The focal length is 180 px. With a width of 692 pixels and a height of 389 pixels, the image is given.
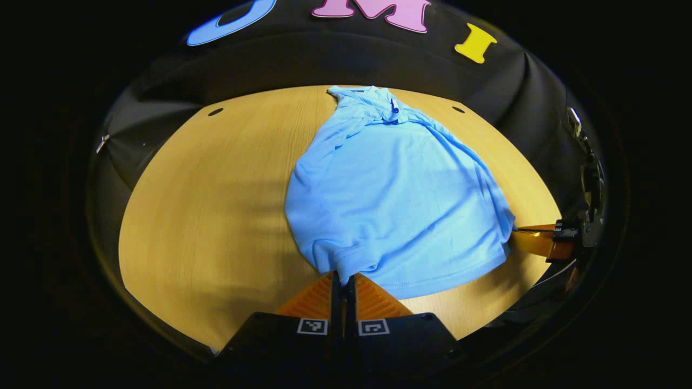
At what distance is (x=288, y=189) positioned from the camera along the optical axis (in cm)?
18.0

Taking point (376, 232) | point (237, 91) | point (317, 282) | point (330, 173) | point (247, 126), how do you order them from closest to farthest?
point (317, 282) < point (376, 232) < point (330, 173) < point (247, 126) < point (237, 91)

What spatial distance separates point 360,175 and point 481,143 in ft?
1.198

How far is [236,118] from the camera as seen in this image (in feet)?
0.969

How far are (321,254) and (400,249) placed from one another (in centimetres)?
7.2

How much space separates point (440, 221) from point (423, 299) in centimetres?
9.4

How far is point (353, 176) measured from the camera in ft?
0.661

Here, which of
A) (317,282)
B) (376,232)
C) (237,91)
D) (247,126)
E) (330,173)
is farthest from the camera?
(237,91)

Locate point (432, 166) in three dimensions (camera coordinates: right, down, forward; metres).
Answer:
(0.125, -0.049, 0.221)

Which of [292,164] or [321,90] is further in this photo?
[321,90]

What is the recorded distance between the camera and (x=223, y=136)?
0.252m

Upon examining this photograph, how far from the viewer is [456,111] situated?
43.3 centimetres

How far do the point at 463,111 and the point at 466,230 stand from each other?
0.577 metres

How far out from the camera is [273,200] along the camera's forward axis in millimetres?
177

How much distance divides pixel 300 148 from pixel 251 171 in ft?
0.258

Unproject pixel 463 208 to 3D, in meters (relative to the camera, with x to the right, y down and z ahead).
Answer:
(0.148, 0.017, 0.180)

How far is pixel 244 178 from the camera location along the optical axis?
193 millimetres

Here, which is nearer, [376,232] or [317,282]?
[317,282]

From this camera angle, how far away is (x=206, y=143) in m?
0.239

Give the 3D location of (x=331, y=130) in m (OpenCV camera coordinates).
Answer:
(-0.020, -0.115, 0.247)

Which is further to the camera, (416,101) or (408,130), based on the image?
(416,101)

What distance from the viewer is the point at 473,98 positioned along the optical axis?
1.592 feet

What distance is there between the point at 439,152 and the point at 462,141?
0.132m
